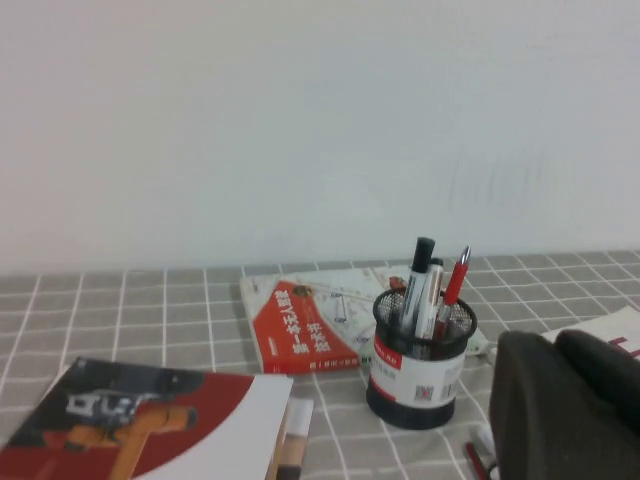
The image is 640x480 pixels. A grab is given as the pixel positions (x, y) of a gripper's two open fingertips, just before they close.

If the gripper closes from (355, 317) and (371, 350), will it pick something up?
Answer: No

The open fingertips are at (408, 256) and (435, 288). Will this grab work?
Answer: Yes

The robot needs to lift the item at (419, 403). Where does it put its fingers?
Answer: [[391, 270], [488, 282]]

